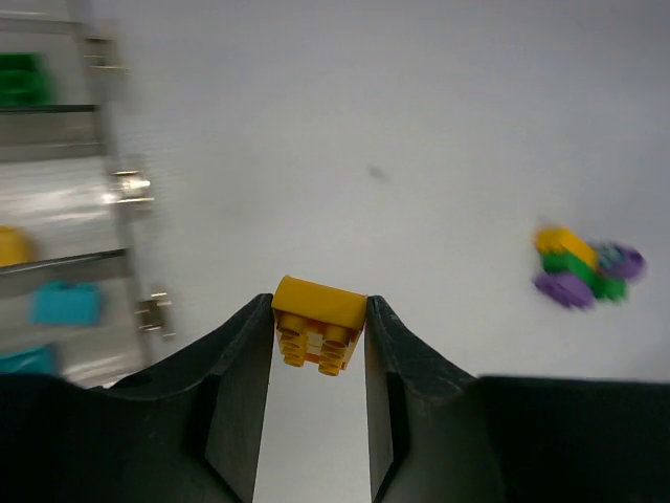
> If you stood in front of the camera looking at it, would the green brick at pixel x=555, y=262 be on your left?
[A] yes
[B] no
[A] yes
> Is the purple lego brick at pixel x=563, y=287 closer to the left or right edge of the photo?
[A] left
[B] right
[B] right
> Suppose the green brick at pixel x=555, y=262 gets bumped rightward in the photo. Does that move it toward the centre?
[A] yes
[B] no
[B] no
